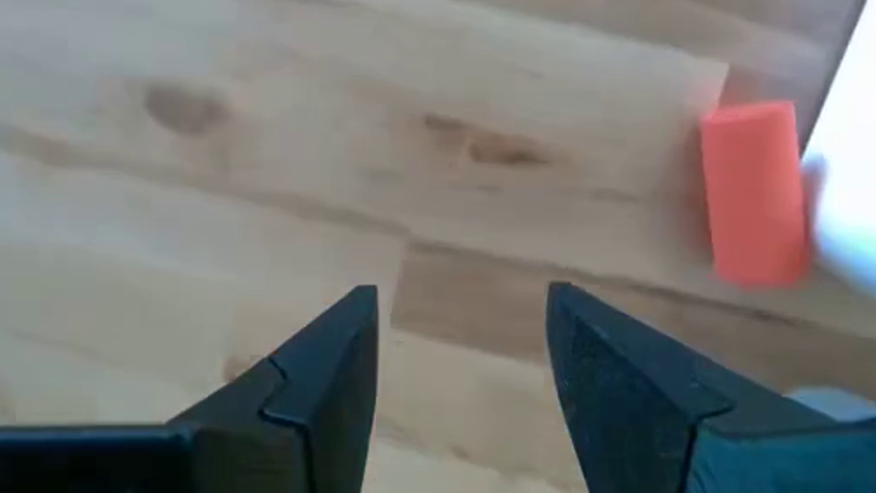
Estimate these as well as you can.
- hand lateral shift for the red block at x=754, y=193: Right by 10 centimeters
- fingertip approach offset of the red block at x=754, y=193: 9 centimeters
